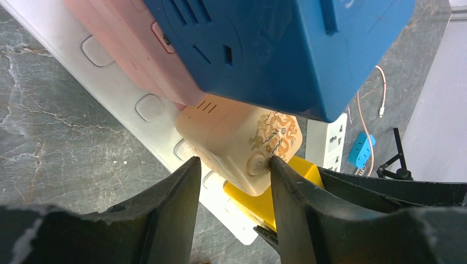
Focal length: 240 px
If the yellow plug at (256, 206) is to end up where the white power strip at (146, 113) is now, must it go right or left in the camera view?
left
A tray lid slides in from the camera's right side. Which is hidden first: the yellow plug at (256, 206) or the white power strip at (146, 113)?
the yellow plug
